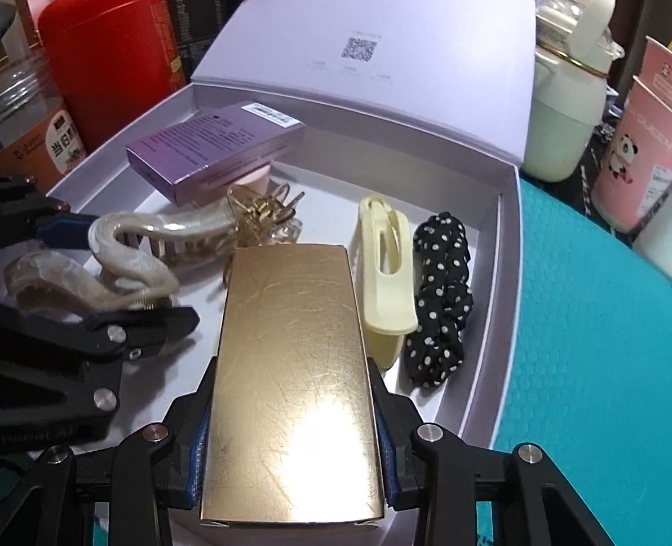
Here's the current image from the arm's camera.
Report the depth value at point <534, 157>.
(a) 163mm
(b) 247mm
(b)

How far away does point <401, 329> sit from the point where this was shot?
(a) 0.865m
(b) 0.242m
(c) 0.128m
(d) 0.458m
(c)

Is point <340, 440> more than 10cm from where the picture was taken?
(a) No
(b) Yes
(a)

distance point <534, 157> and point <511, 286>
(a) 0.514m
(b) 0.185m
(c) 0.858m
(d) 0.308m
(b)

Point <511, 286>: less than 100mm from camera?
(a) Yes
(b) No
(b)

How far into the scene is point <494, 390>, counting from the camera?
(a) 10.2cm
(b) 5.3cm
(a)

